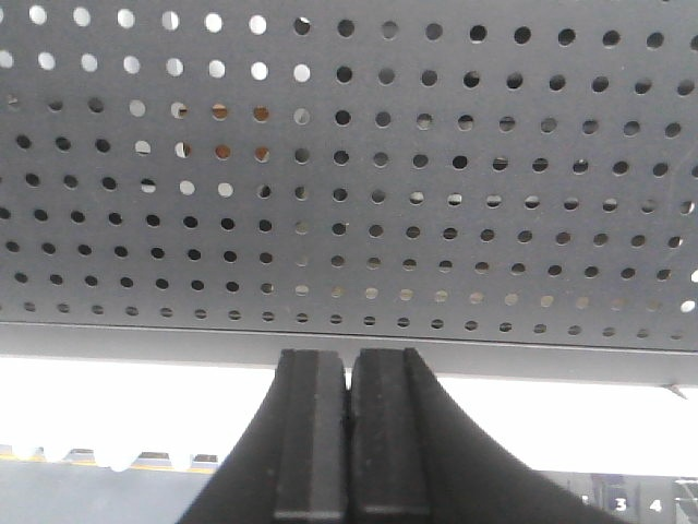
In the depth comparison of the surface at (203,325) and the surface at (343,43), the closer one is the surface at (343,43).
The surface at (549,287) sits 24.1 centimeters from the camera.
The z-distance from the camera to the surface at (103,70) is 20.7 centimeters.
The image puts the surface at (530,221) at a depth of 22.6 centimeters.
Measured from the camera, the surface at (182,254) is 23.9 centimeters away.
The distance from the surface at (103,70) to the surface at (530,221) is 18.0 centimeters.
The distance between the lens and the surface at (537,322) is 24.9 centimeters.
